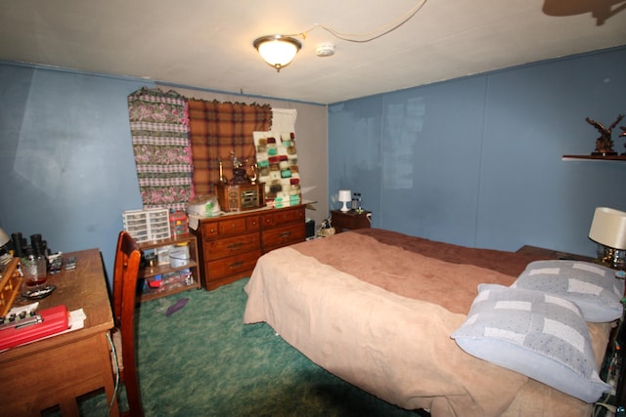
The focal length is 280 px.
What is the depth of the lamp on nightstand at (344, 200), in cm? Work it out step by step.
Endpoints: (344, 190), (344, 212)
True size ≈ 37.1 cm
Size in pixels = 212 - 190 = 22 px
Distance from the camera = focal length · true size / size in pixels = 280 · 37.1 / 22 = 472.2 cm
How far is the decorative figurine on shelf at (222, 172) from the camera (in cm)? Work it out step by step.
Endpoints: (221, 158), (222, 183)
True size ≈ 32.8 cm
Size in pixels = √((222 - 221)² + (183 - 158)²) = 25 px
Distance from the camera = focal length · true size / size in pixels = 280 · 32.8 / 25 = 367.4 cm
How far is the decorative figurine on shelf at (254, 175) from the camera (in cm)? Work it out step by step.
Endpoints: (254, 163), (254, 183)
True size ≈ 29.1 cm
Size in pixels = 183 - 163 = 20 px
Distance from the camera = focal length · true size / size in pixels = 280 · 29.1 / 20 = 407.4 cm
